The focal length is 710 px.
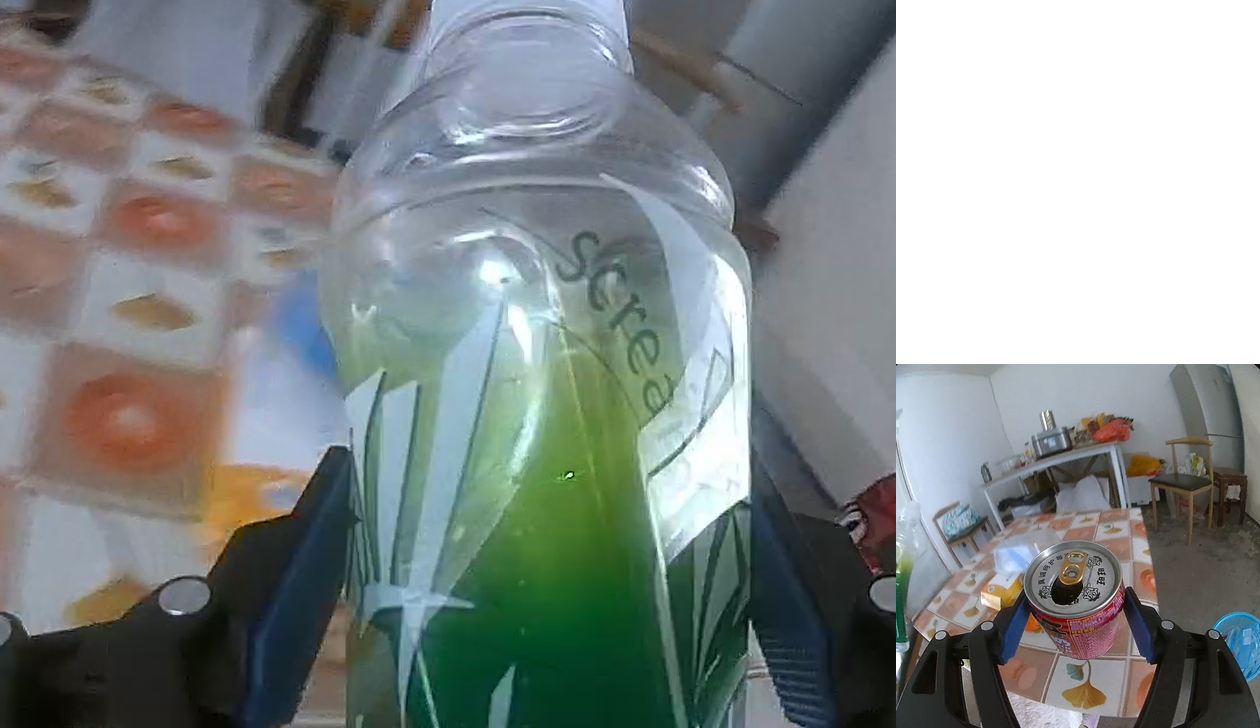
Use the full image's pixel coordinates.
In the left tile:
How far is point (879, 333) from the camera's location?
5.076 ft

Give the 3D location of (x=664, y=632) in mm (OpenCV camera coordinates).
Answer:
(27, 35, 84)

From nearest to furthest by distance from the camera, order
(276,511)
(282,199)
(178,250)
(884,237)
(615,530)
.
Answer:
(615,530), (276,511), (178,250), (282,199), (884,237)

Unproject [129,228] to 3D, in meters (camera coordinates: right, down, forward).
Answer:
(-0.218, -0.085, 0.441)

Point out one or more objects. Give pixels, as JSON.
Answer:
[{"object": "clear plastic bottle", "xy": [540, 474]}]

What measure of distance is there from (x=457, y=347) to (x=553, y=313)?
14mm

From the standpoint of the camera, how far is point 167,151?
54.8 centimetres

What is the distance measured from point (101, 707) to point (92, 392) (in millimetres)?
285

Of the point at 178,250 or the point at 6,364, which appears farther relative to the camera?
the point at 178,250

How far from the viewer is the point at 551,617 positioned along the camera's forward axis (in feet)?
0.28

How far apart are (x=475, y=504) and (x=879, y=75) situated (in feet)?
7.32

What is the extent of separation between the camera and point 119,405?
32.7 cm

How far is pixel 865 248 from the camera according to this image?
1.64 m

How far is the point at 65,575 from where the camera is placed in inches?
9.60

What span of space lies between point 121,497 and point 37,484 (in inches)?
1.55

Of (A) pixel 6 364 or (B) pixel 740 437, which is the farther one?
(A) pixel 6 364

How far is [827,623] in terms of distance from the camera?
74 mm

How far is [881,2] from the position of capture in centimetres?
169.8
